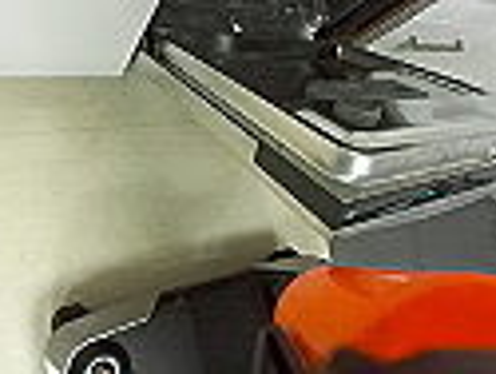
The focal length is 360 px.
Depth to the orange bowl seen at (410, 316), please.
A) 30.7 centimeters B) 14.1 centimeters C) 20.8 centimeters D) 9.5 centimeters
D) 9.5 centimeters
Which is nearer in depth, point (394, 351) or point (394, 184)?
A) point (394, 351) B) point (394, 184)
A) point (394, 351)
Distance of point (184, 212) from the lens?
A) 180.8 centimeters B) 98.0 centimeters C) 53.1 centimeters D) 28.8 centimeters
B) 98.0 centimeters
